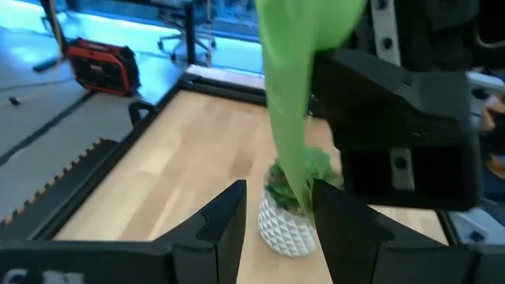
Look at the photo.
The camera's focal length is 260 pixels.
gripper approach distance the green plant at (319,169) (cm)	25.9
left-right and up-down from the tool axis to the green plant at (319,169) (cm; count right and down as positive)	(+8.9, +11.4)
